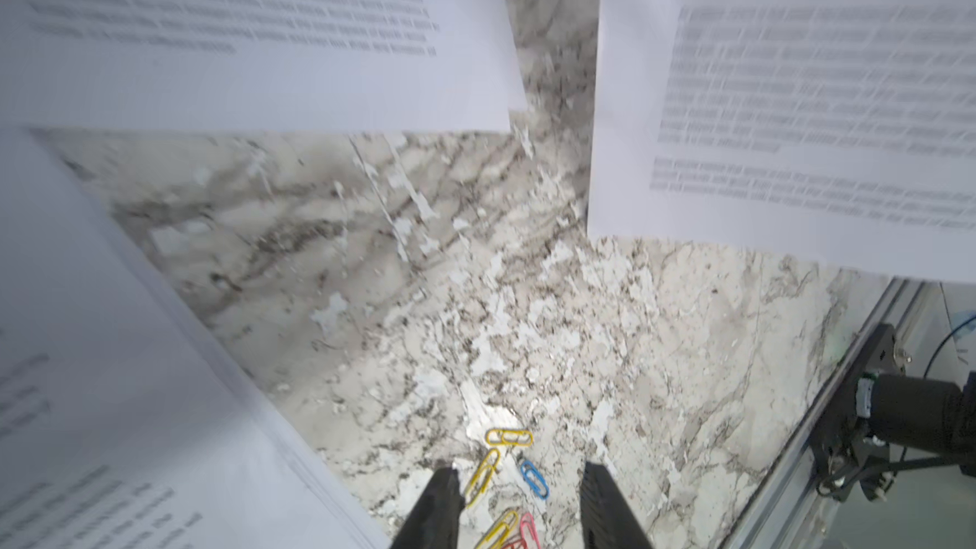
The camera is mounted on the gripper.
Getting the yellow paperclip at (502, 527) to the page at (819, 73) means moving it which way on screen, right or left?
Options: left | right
right
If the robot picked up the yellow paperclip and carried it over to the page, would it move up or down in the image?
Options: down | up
up
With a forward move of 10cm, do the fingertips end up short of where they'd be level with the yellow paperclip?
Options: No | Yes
No
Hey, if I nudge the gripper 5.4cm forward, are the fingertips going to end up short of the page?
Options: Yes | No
Yes
